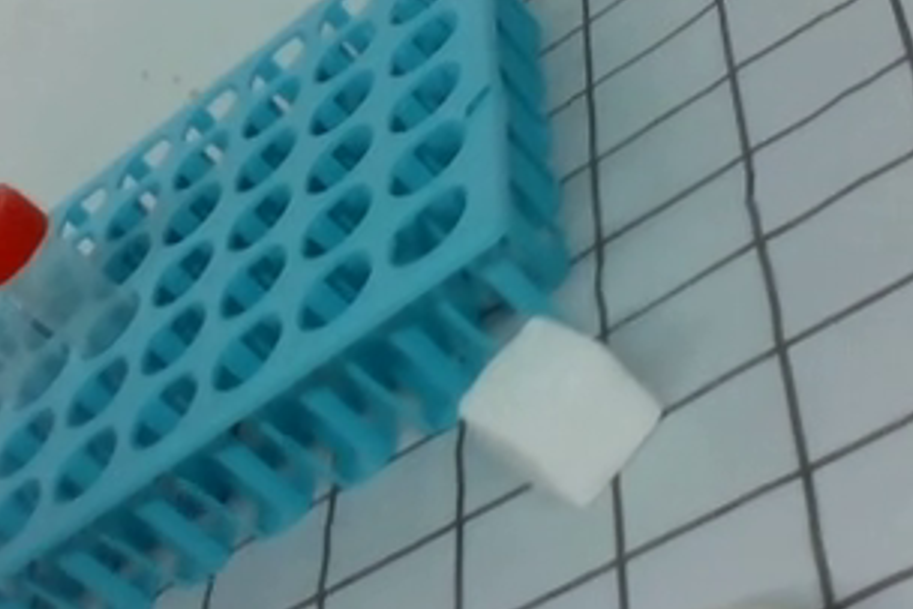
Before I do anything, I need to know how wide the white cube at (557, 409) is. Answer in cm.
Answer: About 3.7 cm, judging by the image.
